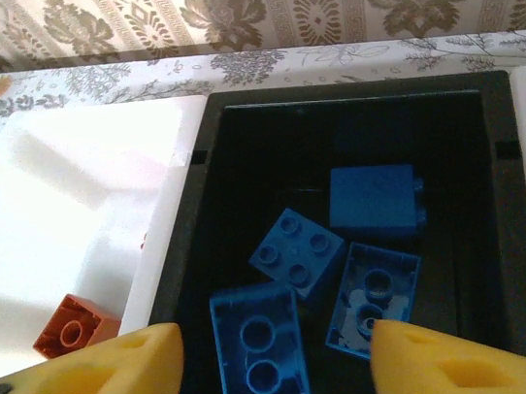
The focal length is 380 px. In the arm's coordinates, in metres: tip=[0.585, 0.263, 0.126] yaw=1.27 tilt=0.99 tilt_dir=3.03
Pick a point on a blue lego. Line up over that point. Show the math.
Blue lego: pixel (378, 283)
Where the gripper would land: (333, 373)
Offset right in the image ≈ 0.026 m
Offset up in the image ≈ 0.034 m
Image right, in the arm's axes = (cos(yaw), sin(yaw)) = (cos(1.27), sin(1.27)) = (0.296, 0.955)
Image up, in the arm's axes = (-sin(yaw), cos(yaw)) = (-0.955, 0.296)
Move = offset right · image right + offset up · image up = 0.026 · (0.296, 0.955) + 0.034 · (-0.955, 0.296) = (-0.025, 0.035) m
Goal = tip + move = (0.585, 0.263) + (-0.025, 0.035) = (0.560, 0.298) m
Distance to move = √((-0.025)² + 0.035²) = 0.043 m
Lined up before the move (within 0.02 m)? 0.043 ≥ 0.02, so no
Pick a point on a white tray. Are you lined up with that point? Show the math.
White tray: pixel (74, 182)
Where the gripper would land: (333, 373)
Offset right in the image ≈ -0.148 m
Offset up in the image ≈ 0.113 m
Image right, in the arm's axes = (cos(yaw), sin(yaw)) = (cos(1.27), sin(1.27)) = (0.296, 0.955)
Image up, in the arm's axes = (-sin(yaw), cos(yaw)) = (-0.955, 0.296)
Move = offset right · image right + offset up · image up = -0.148 · (0.296, 0.955) + 0.113 · (-0.955, 0.296) = (-0.152, -0.108) m
Goal = tip + move = (0.585, 0.263) + (-0.152, -0.108) = (0.433, 0.155) m
Distance to move = √((-0.152)² + (-0.108)²) = 0.186 m
Lined up (within 0.02 m)? 0.186 ≥ 0.02, so no
